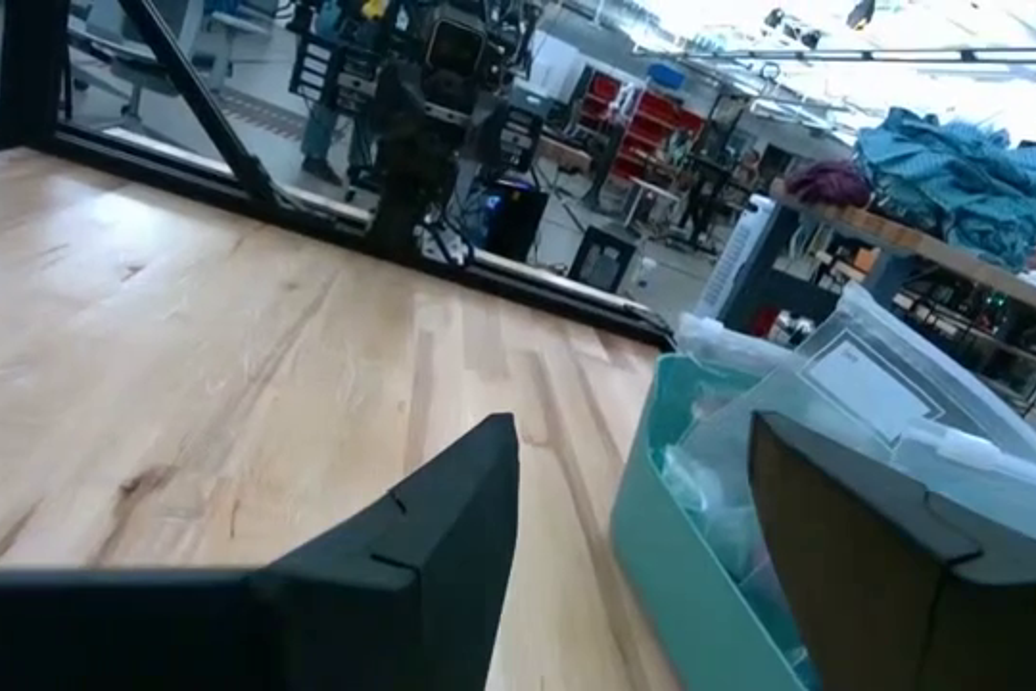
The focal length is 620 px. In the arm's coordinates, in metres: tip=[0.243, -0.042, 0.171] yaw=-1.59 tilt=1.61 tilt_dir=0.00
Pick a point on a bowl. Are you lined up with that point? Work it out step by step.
Bowl: at (710, 557)
Where the gripper would land if it went straight down: below the picture
Gap right in the picture ≈ 0.105 m
Gap up in the picture ≈ 0.153 m
Picture right, in the arm's axes = (cos(yaw), sin(yaw)) = (cos(-1.59), sin(-1.59)) = (-0.019, -1.000)
Picture up, in the arm's axes = (-sin(yaw), cos(yaw)) = (1.000, -0.019)
Move = gap right × picture right + gap up × picture up = 0.105 × (-0.019, -1.000) + 0.153 × (1.000, -0.019) = (0.151, -0.108) m
New position = tip + move = (0.243, -0.042) + (0.151, -0.108) = (0.394, -0.150) m
Distance to move = √(0.151² + (-0.108)²) = 0.186 m
Lined up (within 0.02 m)? 0.186 ≥ 0.02, so no
